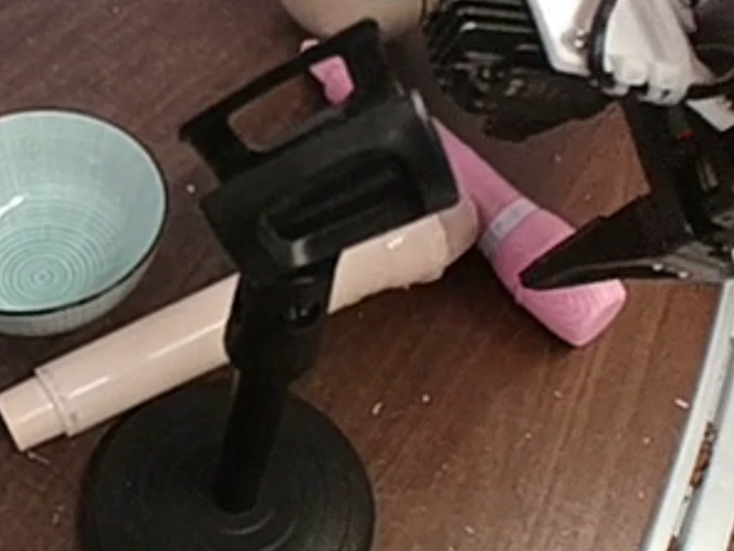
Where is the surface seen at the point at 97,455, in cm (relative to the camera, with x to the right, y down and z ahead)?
(-10.5, 7.3, 31.3)

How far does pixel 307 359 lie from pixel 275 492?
11.9 centimetres

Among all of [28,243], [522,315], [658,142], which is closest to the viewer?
[658,142]

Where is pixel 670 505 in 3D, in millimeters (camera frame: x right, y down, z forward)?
(143, 106, 363)

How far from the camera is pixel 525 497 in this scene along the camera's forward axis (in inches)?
13.79

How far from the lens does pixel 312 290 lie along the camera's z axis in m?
0.19

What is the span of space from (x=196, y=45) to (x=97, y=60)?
0.06 meters

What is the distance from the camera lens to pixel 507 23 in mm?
213

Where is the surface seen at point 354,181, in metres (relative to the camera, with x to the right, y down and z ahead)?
(-0.002, -0.017, 0.154)

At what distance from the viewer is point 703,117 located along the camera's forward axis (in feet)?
0.81

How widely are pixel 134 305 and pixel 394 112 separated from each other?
250 mm

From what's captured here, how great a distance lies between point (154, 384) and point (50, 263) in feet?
0.25

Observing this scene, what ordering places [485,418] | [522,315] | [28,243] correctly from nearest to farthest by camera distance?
[28,243] → [485,418] → [522,315]

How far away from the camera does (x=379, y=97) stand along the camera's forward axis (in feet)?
0.49

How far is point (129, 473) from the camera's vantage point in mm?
305

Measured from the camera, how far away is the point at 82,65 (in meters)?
0.46

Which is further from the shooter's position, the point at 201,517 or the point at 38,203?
the point at 38,203

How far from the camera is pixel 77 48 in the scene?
0.47m

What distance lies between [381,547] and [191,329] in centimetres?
11.8

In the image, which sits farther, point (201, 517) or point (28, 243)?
point (28, 243)

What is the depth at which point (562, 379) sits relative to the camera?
39.2 centimetres

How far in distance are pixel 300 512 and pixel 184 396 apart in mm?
69

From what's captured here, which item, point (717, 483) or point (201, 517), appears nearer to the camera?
point (201, 517)
